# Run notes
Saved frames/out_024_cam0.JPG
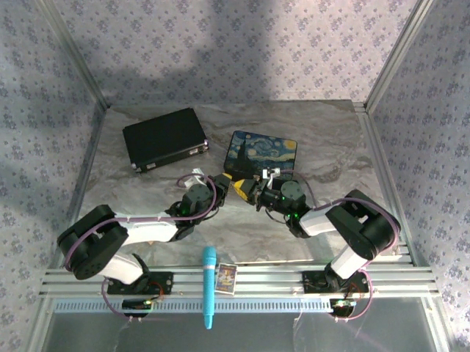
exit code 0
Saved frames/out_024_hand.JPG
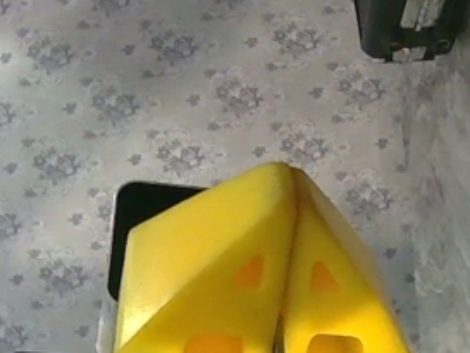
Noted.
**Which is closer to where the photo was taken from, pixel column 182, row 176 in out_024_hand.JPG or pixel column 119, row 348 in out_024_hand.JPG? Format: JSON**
{"value": "pixel column 119, row 348 in out_024_hand.JPG"}

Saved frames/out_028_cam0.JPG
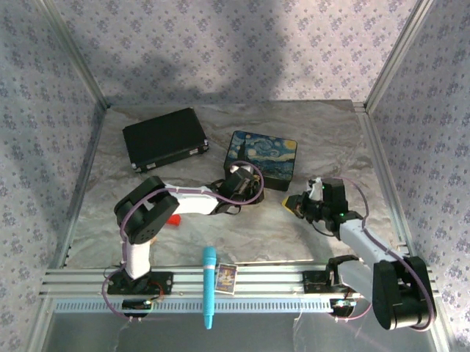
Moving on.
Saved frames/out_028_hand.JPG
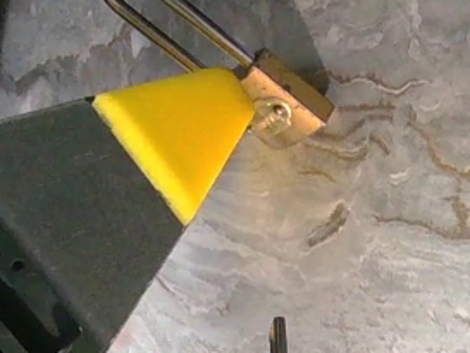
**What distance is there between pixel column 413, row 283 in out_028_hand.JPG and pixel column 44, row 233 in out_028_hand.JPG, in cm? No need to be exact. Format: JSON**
{"value_cm": 9}

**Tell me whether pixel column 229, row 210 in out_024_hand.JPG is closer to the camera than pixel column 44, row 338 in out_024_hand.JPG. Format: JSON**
{"value": true}

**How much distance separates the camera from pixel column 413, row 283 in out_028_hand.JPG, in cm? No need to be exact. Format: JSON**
{"value_cm": 17}

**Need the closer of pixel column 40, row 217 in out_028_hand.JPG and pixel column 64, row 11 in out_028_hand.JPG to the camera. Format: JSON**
{"value": "pixel column 40, row 217 in out_028_hand.JPG"}

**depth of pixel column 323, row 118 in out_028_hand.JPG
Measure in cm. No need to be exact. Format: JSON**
{"value_cm": 18}

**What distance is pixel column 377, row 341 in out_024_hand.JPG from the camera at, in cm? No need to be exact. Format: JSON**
{"value_cm": 11}

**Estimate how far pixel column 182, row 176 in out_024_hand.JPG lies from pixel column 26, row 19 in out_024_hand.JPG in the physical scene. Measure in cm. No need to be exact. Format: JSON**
{"value_cm": 23}

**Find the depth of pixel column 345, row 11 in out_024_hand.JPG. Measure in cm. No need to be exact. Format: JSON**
{"value_cm": 71}

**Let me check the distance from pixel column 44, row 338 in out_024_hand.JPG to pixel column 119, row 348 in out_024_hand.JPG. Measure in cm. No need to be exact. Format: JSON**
{"value_cm": 65}

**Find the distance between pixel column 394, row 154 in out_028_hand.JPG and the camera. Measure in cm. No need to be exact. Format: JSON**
{"value_cm": 17}

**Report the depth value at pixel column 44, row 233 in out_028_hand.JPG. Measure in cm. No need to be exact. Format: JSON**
{"value_cm": 15}

